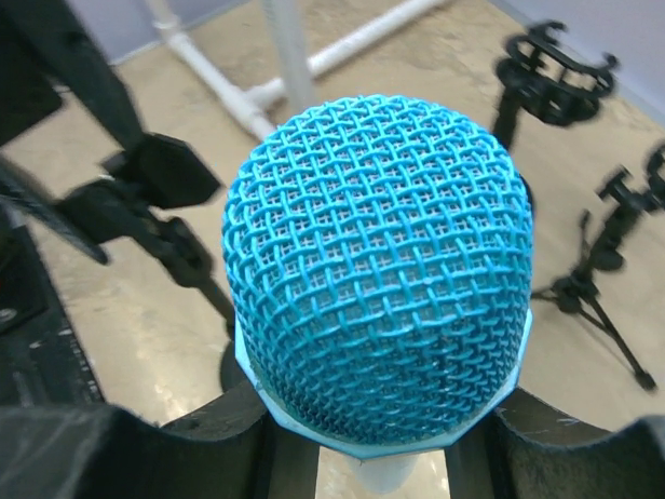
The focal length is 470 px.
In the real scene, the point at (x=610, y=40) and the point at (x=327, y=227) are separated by 27.0 inches, point to point.
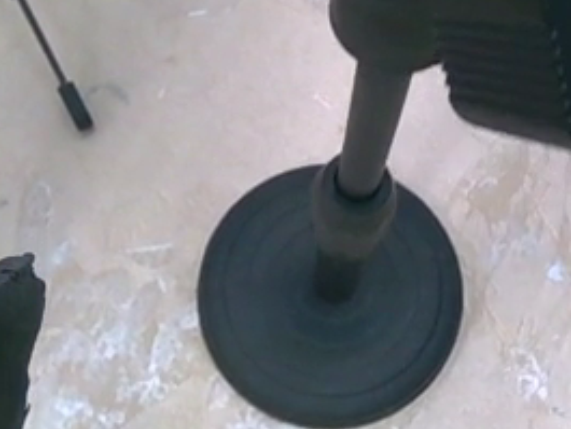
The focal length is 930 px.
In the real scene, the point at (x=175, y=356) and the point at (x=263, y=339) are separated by 1.5 inches, point to point.
